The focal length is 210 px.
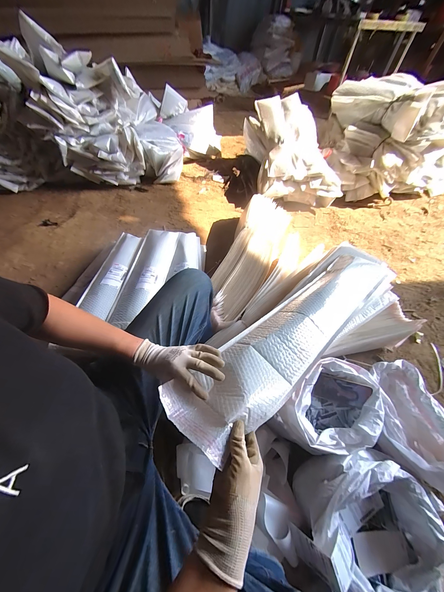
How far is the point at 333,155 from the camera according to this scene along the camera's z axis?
4.294 ft

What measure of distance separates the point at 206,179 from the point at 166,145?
0.334 m

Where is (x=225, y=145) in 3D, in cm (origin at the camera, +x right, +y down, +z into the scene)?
(3.3, -133.4, 187.5)

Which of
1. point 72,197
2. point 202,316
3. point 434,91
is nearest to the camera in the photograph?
point 202,316

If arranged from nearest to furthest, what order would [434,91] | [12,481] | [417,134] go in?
[12,481]
[434,91]
[417,134]

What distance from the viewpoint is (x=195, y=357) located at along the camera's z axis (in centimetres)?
40.6

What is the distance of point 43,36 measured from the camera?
3.281 feet

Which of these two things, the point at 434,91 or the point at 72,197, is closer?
the point at 434,91

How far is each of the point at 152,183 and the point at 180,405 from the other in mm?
1515

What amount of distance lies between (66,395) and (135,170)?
1.562 m

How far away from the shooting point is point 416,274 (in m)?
1.080

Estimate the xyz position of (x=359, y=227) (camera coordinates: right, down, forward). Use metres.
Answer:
(0.847, -0.418, 1.302)

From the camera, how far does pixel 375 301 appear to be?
2.555 feet

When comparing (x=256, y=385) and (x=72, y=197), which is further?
(x=72, y=197)

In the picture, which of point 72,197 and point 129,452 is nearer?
point 129,452

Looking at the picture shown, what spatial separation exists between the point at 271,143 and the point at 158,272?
1177mm

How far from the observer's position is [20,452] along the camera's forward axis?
17.8 centimetres

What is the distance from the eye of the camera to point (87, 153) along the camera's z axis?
1249mm

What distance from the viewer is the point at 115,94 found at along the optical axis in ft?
4.039

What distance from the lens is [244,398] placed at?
13.76 inches

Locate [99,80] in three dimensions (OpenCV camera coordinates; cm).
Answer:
(-65.9, -117.0, 114.8)

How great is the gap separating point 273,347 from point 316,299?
0.658 feet

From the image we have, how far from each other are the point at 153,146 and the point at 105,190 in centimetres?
42.9
